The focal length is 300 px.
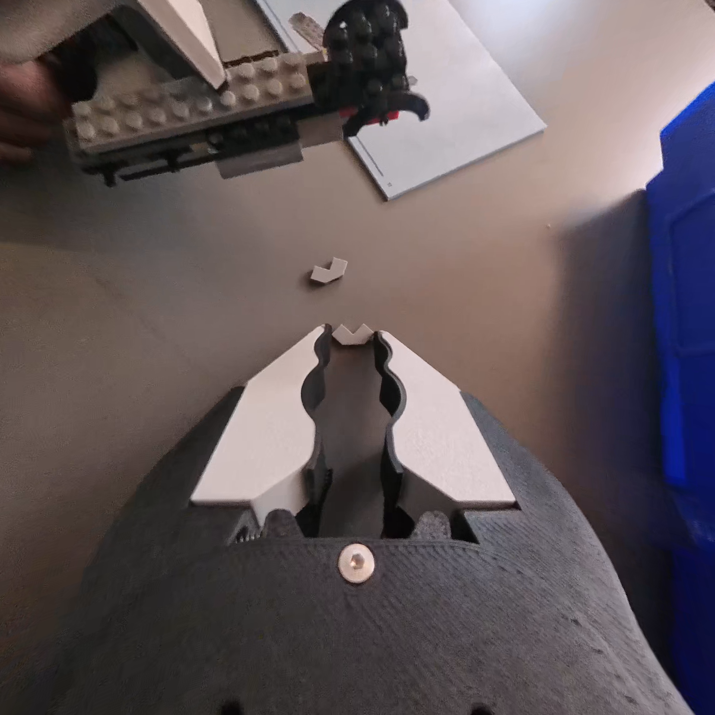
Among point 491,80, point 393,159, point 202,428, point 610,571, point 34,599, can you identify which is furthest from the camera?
point 491,80

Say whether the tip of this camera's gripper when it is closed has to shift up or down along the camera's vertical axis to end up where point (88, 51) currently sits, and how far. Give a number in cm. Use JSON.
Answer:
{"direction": "up", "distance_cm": 11.8}

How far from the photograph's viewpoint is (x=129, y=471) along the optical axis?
0.436 feet

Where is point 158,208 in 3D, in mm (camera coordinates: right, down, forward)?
(-107, -80, 161)

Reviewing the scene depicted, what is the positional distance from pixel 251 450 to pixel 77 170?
0.640ft

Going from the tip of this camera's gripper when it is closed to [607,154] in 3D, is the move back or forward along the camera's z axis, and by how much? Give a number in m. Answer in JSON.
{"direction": "forward", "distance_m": 0.049}

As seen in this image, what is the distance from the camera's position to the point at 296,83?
0.099 metres

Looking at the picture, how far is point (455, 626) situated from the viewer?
44mm

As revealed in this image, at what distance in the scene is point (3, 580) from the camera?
0.392ft

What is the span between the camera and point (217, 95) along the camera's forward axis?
101 millimetres

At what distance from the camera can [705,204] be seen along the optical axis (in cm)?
14.2

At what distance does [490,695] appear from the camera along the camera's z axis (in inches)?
1.52

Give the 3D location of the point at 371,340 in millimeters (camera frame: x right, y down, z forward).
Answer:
(7, -9, 158)

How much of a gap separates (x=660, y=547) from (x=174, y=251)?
28.8 cm

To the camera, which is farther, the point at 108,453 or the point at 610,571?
the point at 108,453

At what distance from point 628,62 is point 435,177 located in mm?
194

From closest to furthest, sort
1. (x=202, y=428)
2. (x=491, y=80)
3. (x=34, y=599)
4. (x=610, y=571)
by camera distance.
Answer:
(x=610, y=571) → (x=202, y=428) → (x=34, y=599) → (x=491, y=80)

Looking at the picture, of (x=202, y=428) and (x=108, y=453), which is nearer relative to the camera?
(x=202, y=428)

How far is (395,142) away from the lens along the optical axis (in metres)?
0.184

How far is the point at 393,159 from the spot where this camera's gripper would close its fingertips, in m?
0.111

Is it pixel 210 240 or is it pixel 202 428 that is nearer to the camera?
pixel 202 428

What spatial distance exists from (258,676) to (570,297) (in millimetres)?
208

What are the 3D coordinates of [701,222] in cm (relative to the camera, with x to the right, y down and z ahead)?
(16.3, -6.4, 14.2)

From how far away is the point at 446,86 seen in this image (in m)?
0.199

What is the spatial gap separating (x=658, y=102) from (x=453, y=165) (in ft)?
0.573

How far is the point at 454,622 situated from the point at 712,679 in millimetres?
155

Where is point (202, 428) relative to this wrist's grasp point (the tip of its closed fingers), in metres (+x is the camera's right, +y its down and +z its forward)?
(-0.040, 0.034, -0.073)
